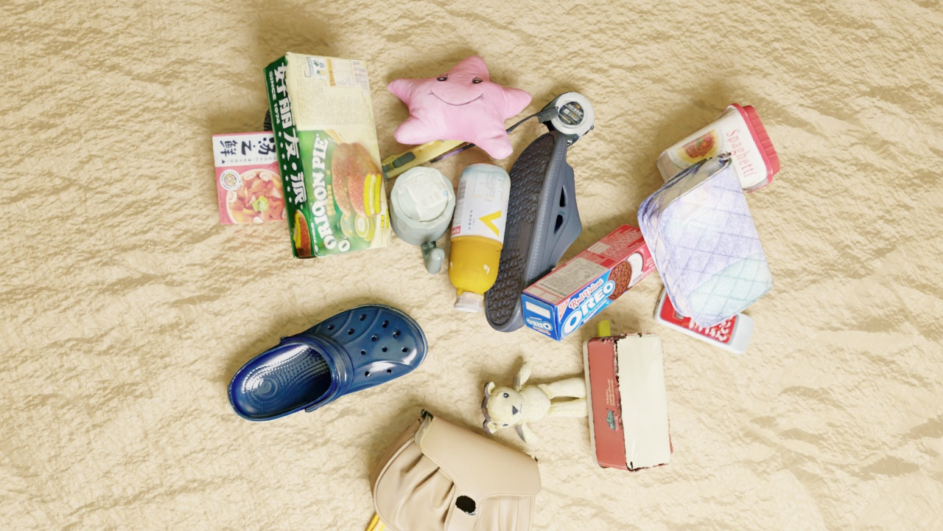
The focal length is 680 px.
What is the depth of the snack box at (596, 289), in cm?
85.1
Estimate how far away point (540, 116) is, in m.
0.908
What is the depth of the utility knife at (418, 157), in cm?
92.0
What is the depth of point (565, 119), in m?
0.921
